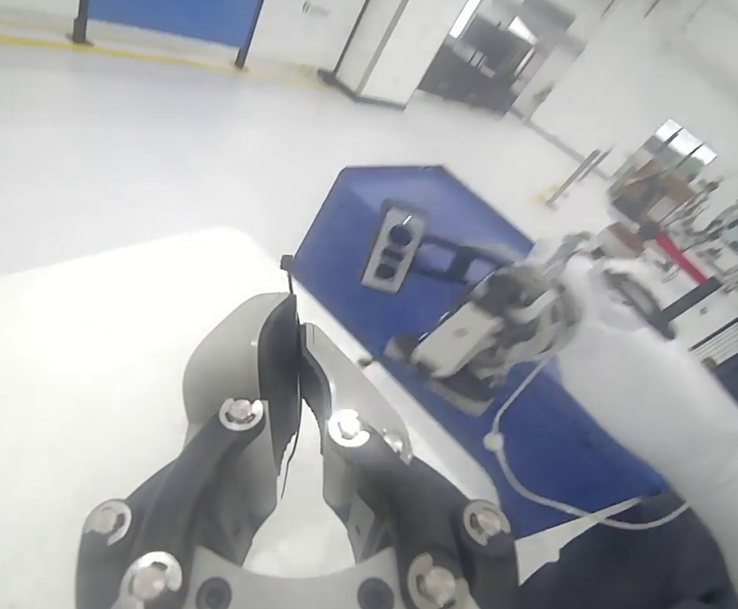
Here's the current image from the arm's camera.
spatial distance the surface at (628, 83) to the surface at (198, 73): 590 cm.
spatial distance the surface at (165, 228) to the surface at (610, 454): 162 cm.
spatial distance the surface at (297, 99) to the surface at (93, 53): 170 cm.
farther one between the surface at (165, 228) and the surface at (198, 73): The surface at (198, 73).
